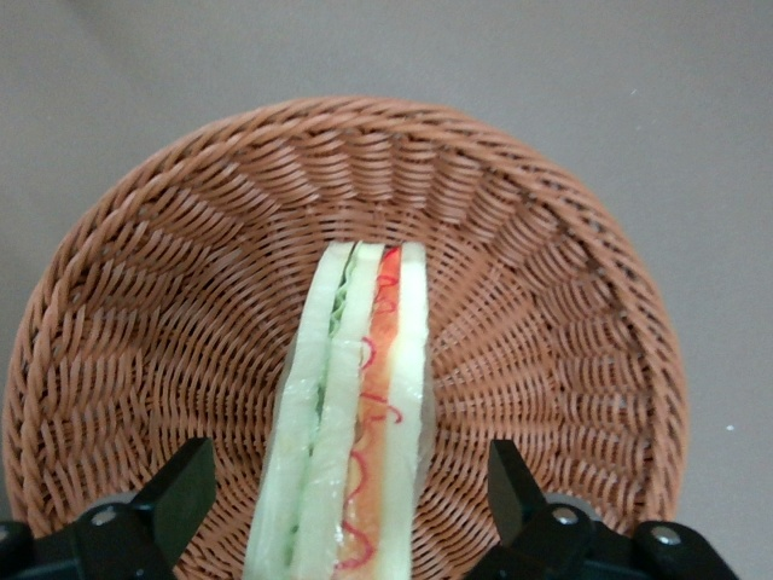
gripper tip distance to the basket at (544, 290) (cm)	12.6
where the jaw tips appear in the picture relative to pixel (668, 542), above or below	above
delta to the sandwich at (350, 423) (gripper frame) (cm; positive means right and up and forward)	(-0.1, 1.1, -0.6)
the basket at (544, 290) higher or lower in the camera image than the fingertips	higher
